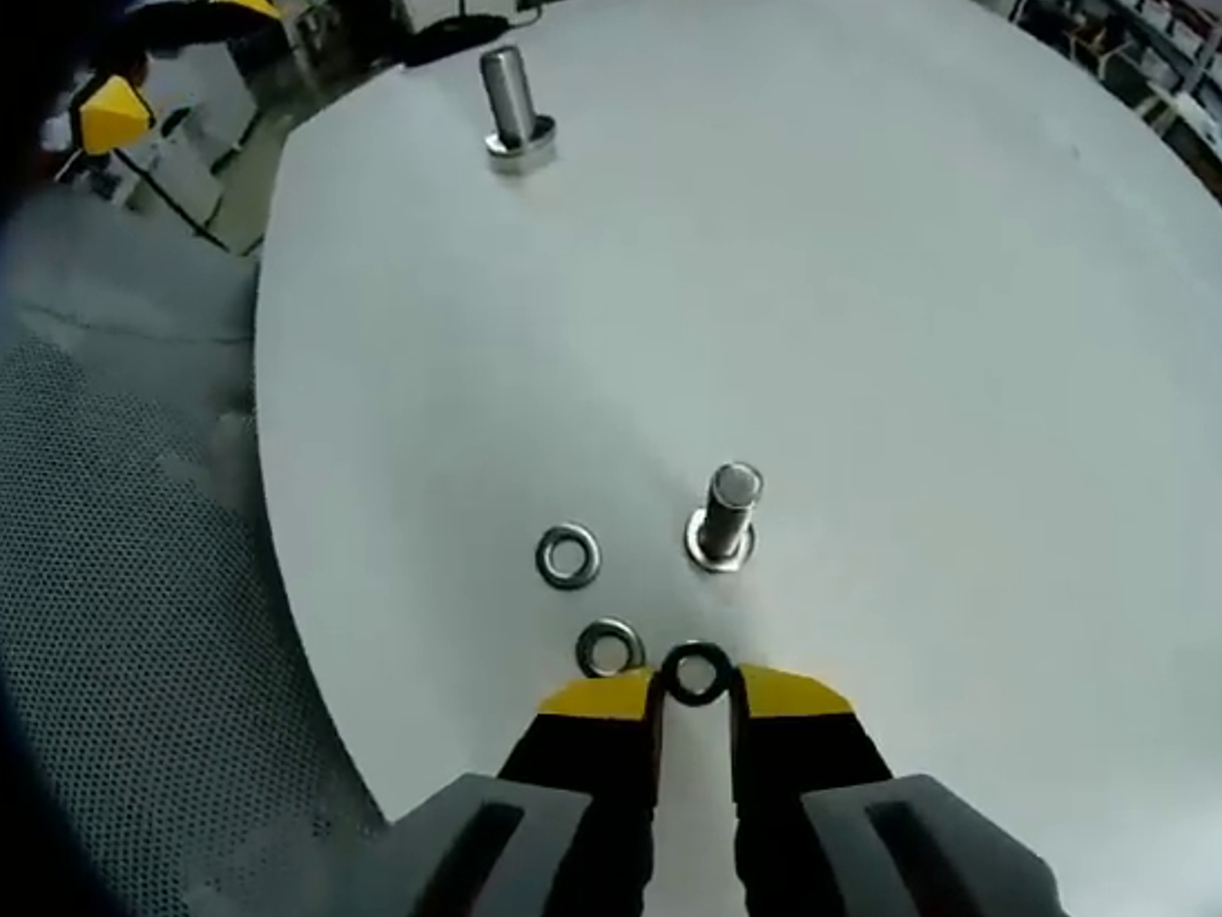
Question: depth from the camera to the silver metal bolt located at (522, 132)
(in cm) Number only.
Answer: 17.7

